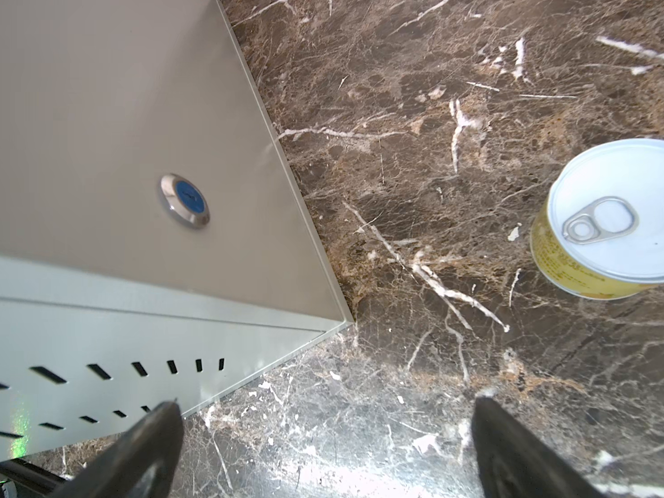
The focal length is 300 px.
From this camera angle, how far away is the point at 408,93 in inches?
12.03

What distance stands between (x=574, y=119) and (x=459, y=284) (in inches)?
5.91

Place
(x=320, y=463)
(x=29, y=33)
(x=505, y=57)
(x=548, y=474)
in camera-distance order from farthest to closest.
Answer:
(x=505, y=57) > (x=320, y=463) > (x=29, y=33) > (x=548, y=474)

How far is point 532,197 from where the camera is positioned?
0.779 feet

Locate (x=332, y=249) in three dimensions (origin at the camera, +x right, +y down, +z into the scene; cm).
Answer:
(0.0, 0.1, 29.7)

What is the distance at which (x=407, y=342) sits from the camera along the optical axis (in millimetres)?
247

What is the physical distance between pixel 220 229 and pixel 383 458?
203mm

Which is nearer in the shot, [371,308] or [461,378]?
[461,378]

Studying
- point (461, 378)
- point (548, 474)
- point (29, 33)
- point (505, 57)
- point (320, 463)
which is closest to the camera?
point (548, 474)

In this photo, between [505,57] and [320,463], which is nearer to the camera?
[320,463]

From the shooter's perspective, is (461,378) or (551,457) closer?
(551,457)

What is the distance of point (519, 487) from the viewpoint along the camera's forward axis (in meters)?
0.073

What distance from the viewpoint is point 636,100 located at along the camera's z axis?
226 millimetres

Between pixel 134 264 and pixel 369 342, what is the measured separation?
7.92 inches

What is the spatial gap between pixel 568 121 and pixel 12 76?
0.325 m

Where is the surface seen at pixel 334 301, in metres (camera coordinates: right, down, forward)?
(0.002, 0.041, 0.254)

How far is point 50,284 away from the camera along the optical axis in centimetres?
8.0

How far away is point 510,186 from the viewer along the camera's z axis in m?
0.245

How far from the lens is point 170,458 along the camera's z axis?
0.089m

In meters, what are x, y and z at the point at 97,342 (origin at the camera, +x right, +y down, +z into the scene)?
(-0.091, 0.034, 0.116)

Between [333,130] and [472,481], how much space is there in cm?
31.1

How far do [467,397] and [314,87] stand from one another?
0.338 metres

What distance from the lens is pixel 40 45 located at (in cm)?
10.6
